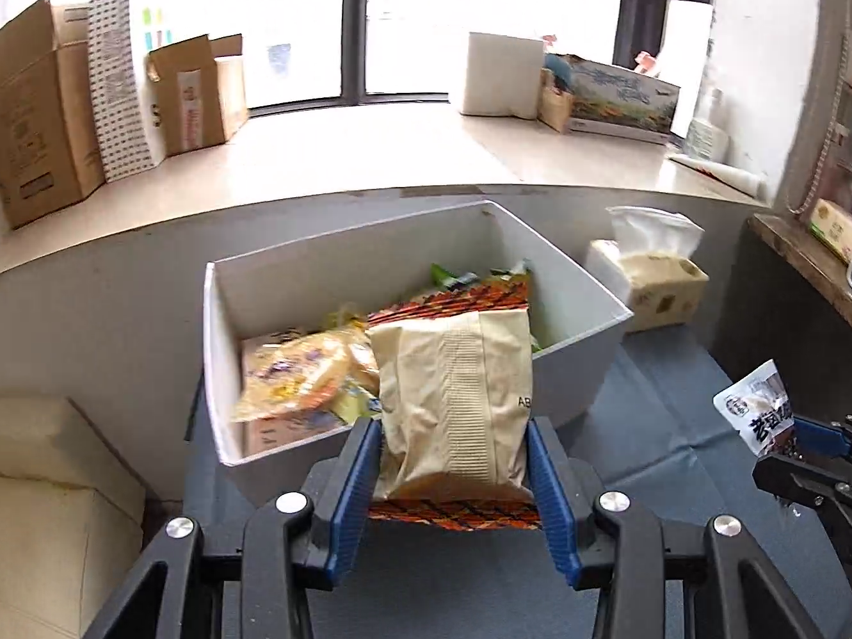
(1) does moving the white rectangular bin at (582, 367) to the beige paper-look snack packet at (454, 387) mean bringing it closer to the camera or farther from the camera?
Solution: closer
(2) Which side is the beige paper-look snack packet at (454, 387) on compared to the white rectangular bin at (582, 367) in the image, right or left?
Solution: left
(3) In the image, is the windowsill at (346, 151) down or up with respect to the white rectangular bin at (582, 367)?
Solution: up
